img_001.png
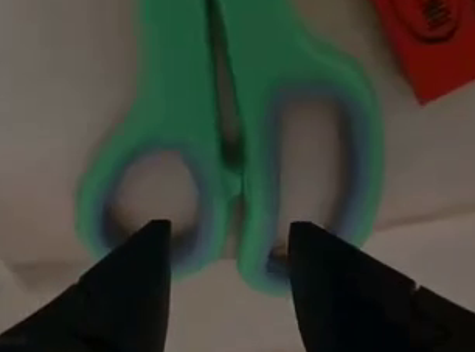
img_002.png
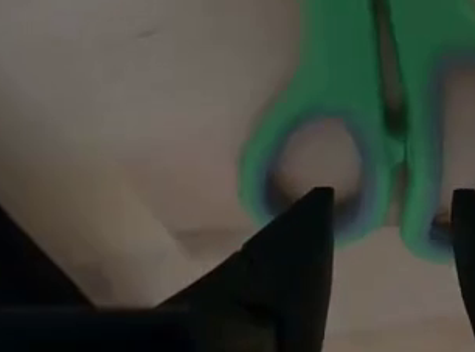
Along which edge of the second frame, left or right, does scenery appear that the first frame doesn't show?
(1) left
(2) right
(1)
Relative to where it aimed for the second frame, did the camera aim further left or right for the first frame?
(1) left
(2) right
(2)
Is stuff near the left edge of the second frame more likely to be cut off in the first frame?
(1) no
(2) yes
(2)
